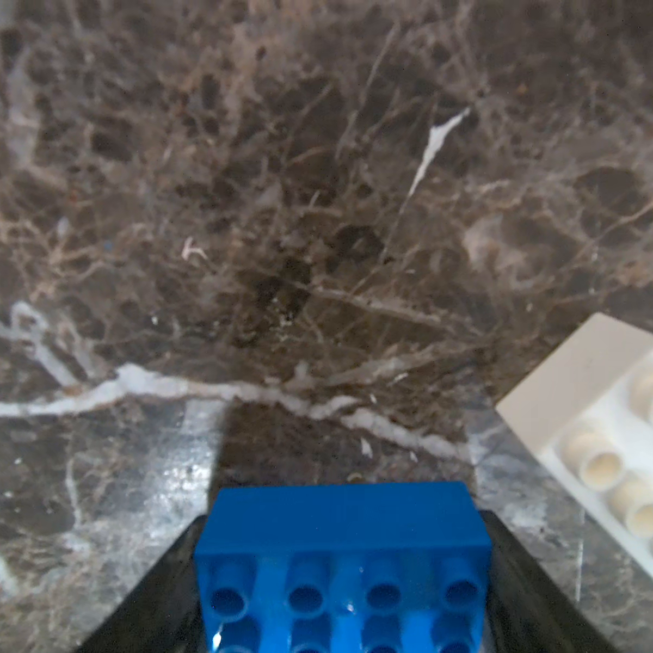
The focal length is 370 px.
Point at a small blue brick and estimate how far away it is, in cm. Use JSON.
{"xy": [334, 567], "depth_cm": 7.7}
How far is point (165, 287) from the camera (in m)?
0.081
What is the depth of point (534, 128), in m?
0.075
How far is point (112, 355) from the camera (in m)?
0.085
